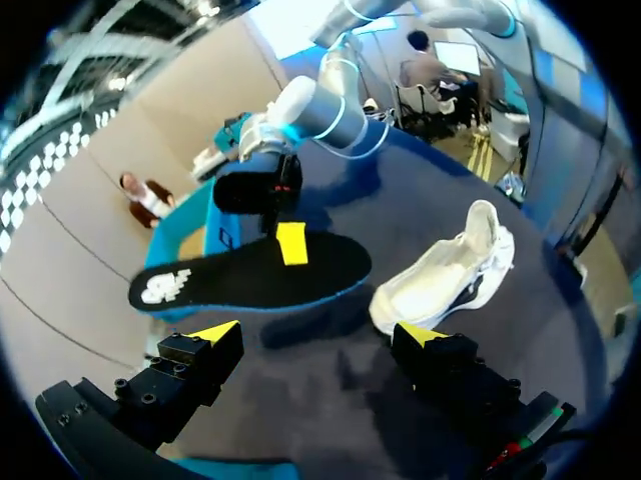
Of the point at <275, 65> and the point at <443, 205>, which has the smaller depth? Tell me briefly.

Looks like the point at <443, 205>.

Could you estimate how far the point at <410, 302> is from the camera? Tell me briefly.

It's roughly 11.8 inches from the lens.

What is the distance between the point at <275, 65> and the point at <443, 205>, measured point to point? Tell me briefly.

Straight line: 83.8 inches.

From the point at <482, 272>, how far is the point at <347, 276>? Tell me briefly.

Roughly 8.1 inches.

Give me the depth of the point at <347, 276>. Tell me briefly.

The camera is 7.6 inches from the point at <347, 276>.

Which is farther from the spot the photo was taken from, the point at <223, 86> or the point at <226, 290>? Tell me briefly.

That's the point at <223, 86>.

Estimate the distance from the camera to the point at <482, 272>. Tell me briefly.

I'd estimate 9.0 inches.

